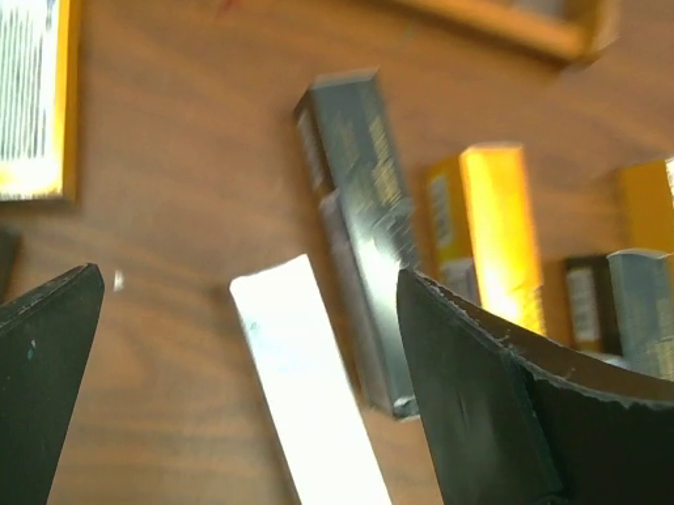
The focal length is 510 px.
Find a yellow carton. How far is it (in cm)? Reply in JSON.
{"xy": [486, 255], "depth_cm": 28.6}
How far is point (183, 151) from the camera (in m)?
0.308
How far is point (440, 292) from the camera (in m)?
0.118
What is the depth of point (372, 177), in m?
0.278
